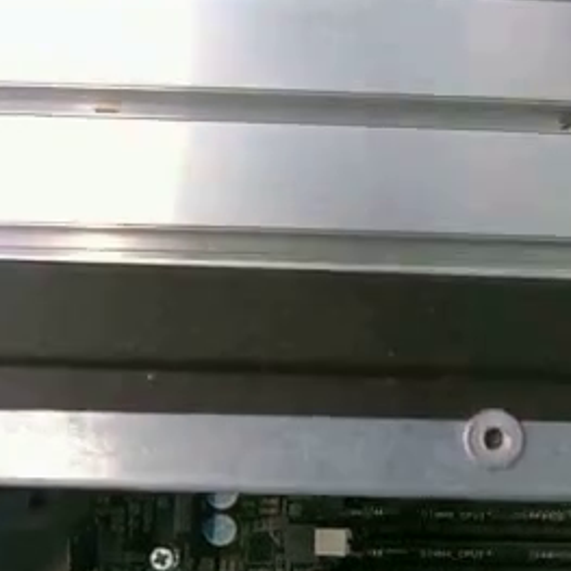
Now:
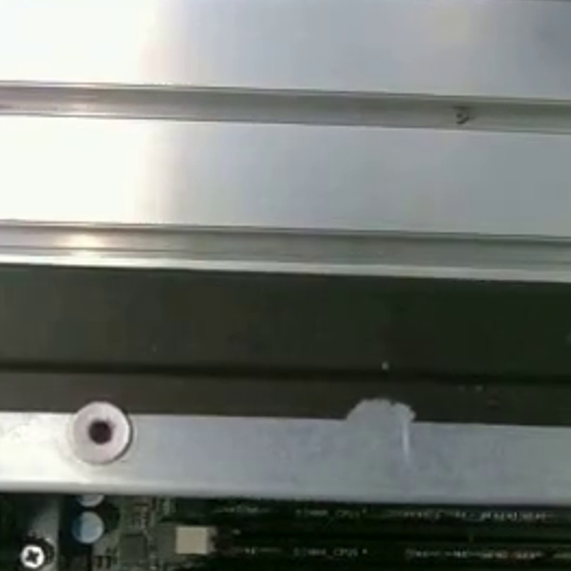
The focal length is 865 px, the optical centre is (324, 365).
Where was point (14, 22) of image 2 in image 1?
[127, 26]
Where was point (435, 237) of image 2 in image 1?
[544, 241]
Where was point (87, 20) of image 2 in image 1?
[200, 24]
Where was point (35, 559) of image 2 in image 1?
[164, 561]
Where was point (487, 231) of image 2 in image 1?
out of view
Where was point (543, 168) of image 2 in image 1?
out of view
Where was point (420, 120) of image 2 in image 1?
[528, 124]
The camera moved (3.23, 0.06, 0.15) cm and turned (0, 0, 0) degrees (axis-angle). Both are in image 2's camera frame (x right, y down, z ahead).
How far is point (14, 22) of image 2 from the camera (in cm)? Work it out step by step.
Same point in image 1: (127, 26)
Lens distortion: small
Corrected for the turn = (127, 26) rotated by (0, 0, 0) degrees = (127, 26)
Disparity in x = 127 - 14 = 113 px
Pixels from centre = 127 - 324 = -197 px
Depth = (focal length * move right - pixels from centre * move ahead) / disparity = (865 * 3.23 - (-197) * 0.15) / 113 = (2793.95 - (-29.55)) / 113 = 2823.5 / 113 = 25.0 cm
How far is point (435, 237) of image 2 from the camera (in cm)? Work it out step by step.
Same point in image 1: (544, 241)
Lens distortion: small
Corrected for the turn = (544, 241) rotated by (0, 0, 0) degrees = (544, 241)
Disparity in x = 544 - 435 = 109 px
Pixels from centre = 544 - 324 = 220 px
Depth = (focal length * move right - pixels from centre * move ahead) / disparity = (865 * 3.23 - 220 * 0.15) / 109 = (2793.95 - 33) / 109 = 2760.95 / 109 = 25.3 cm
